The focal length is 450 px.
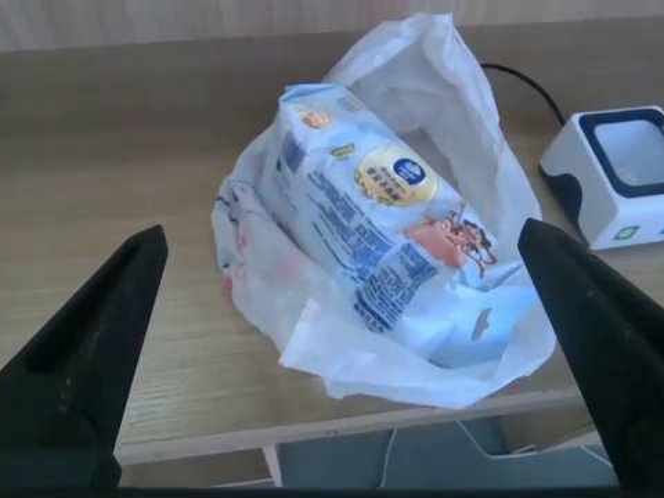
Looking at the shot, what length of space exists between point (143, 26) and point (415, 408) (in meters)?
0.498

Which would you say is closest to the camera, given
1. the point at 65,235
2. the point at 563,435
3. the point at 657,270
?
the point at 65,235

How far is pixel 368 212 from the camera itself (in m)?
0.282

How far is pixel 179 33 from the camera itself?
1.722 ft

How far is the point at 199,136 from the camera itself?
0.449 metres

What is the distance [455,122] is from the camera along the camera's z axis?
1.370 ft

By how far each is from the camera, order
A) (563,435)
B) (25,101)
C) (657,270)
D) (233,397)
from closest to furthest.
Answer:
(233,397)
(657,270)
(25,101)
(563,435)

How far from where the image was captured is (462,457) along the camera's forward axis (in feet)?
3.155

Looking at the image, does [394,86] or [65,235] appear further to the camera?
[394,86]

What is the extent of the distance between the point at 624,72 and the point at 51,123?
0.656m

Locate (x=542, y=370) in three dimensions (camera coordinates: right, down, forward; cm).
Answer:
(15.8, 9.2, 34.7)

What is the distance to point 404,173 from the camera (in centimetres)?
30.4

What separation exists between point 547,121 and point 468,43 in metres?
0.153

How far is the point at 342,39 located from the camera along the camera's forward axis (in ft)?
1.840

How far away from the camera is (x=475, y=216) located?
29.3 cm

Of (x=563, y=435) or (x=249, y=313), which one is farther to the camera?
(x=563, y=435)

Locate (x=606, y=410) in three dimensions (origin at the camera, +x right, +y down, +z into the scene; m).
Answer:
(0.056, 0.033, 0.094)

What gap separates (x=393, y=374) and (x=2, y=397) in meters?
0.224

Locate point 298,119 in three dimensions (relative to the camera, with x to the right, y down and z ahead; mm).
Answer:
(-23, -89, 314)

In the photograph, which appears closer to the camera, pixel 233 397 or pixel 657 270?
pixel 233 397

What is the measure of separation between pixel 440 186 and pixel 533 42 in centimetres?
40.7

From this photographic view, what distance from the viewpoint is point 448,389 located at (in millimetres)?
276

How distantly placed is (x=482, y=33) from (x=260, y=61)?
29.0 cm
